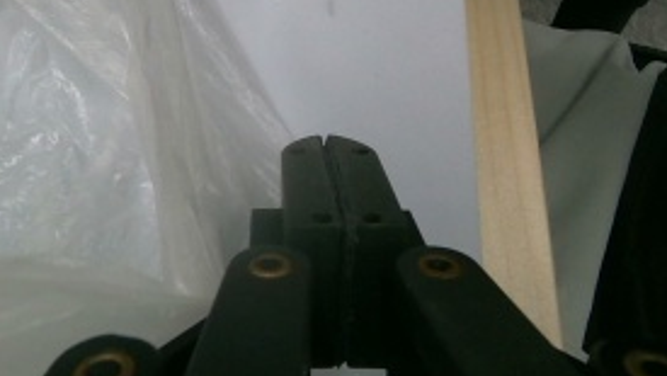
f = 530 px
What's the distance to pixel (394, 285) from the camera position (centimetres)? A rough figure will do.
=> Roughly 8 cm
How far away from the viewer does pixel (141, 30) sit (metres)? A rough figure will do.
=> Roughly 0.14 m
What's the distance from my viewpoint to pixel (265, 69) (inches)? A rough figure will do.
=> Roughly 5 in
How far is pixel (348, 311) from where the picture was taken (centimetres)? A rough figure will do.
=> Roughly 8 cm
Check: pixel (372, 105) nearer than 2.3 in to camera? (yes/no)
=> No
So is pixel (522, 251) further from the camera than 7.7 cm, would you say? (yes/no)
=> Yes
